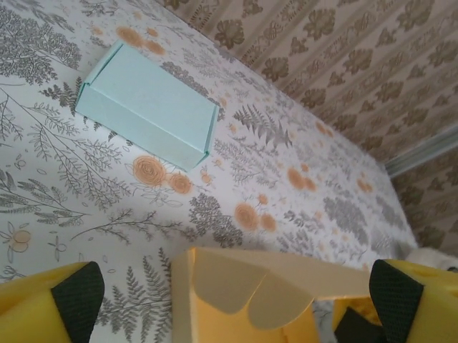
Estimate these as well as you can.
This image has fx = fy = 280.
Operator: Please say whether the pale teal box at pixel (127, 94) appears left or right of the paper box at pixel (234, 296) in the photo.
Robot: left
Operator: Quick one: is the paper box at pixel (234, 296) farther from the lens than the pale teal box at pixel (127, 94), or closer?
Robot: closer
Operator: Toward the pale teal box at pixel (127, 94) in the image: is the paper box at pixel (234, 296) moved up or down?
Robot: up
